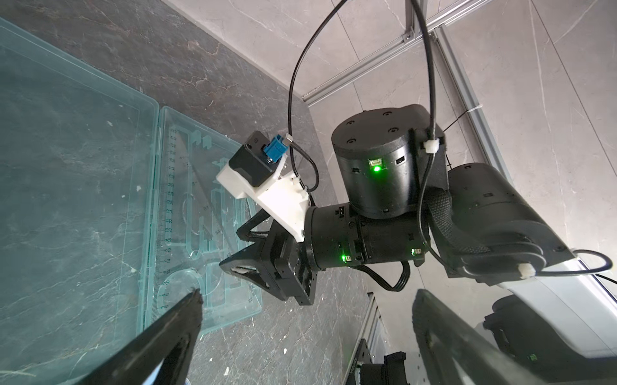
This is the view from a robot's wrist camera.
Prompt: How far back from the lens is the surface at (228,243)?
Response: The camera sees the surface at (228,243) at a depth of 30.5 centimetres.

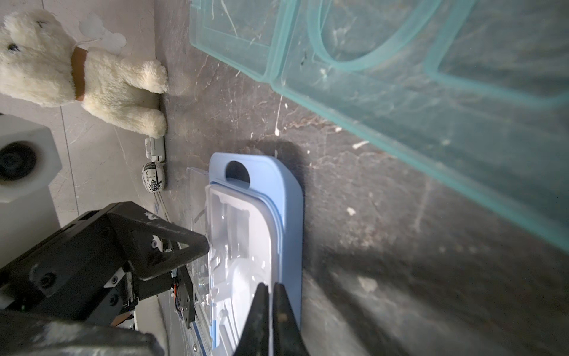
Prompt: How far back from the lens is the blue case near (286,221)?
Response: The camera sees the blue case near (286,221) at a depth of 9.7 centimetres.

